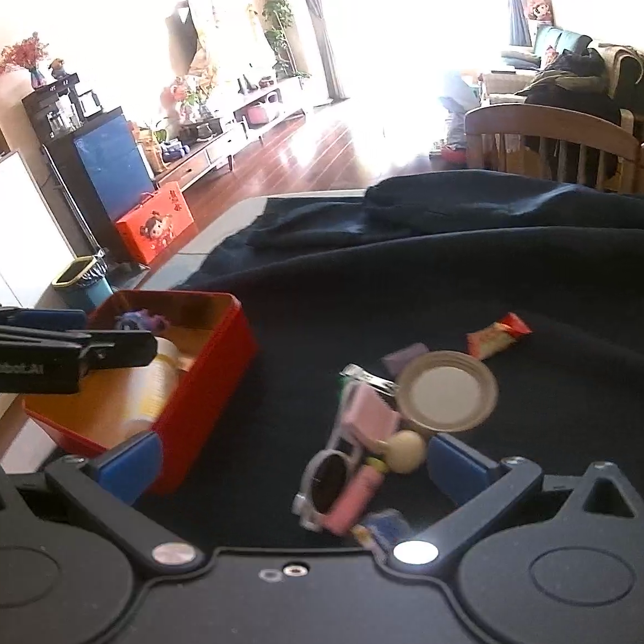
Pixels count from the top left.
The dark cloth at (553, 273) doesn't move. Which way, right or left, does the red tin at (206, 394) need to travel in the image to reach it? Answer: right
To end up at the lid at (449, 391), should the red tin at (206, 394) be nudged left or right? Answer: right
Taking the ball at (406, 450) as the fixed target, in which direction, right or left, must the dark cloth at (553, 273) travel within the frame? Answer: left
Toward the dark cloth at (553, 273), does the lid at (449, 391) need to move up or down in the image? Answer: up
In this gripper camera view, is the ball at (406, 450) narrow enough to fit between fingers that open to 20 mm? (Y/N) Answer: N
